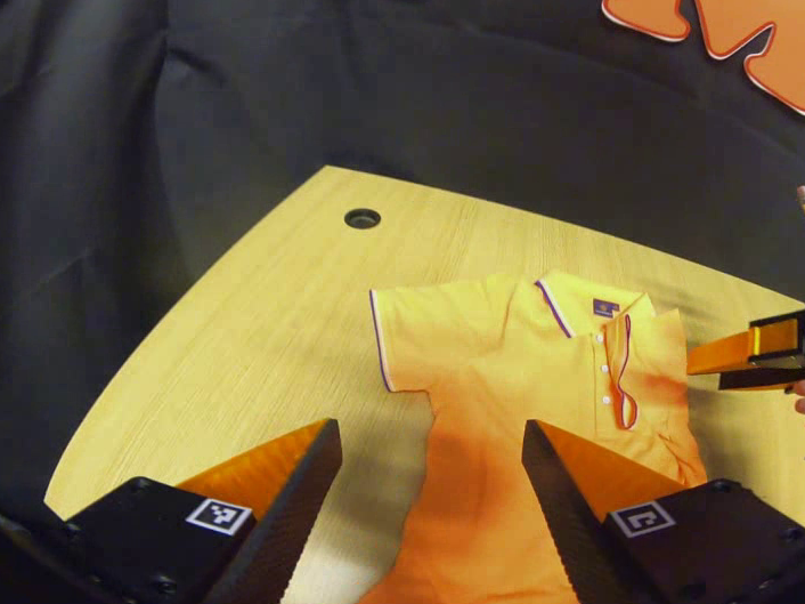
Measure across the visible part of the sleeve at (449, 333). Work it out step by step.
Actual span ≈ 14.7 cm
Edge pixels: (376, 342), (502, 328)
Apparent span = sqrt((502 - 376)^2 + (342 - 328)^2) = 127 px
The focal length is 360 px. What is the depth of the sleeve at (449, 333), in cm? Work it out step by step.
Depth = focal length * actual span / apparent span = 360 * 14.7 / 127 = 41.7 cm
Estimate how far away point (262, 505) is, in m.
0.076
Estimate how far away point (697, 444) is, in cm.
29.1
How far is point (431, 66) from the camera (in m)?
0.480
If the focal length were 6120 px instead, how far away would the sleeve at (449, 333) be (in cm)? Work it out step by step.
Depth = focal length * actual span / apparent span = 6120 * 14.7 / 127 = 708.4 cm
